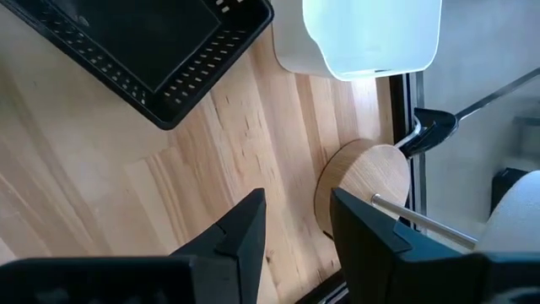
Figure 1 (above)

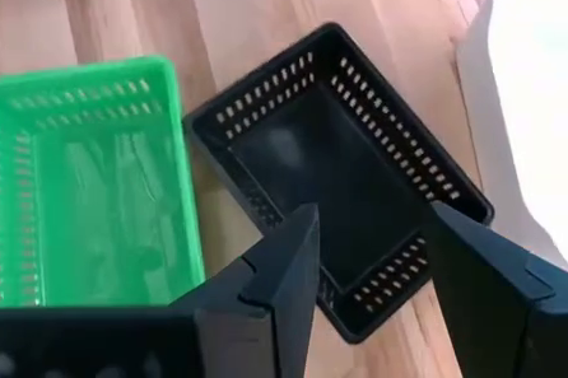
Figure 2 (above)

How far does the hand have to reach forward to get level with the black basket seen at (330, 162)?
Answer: 18.0 cm.
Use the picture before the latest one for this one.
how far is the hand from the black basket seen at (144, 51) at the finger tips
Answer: 17.8 cm.
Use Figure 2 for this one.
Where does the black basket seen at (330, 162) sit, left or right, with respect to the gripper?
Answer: Left.
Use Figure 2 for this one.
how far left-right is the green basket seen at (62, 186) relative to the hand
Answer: 18.9 cm to the left.
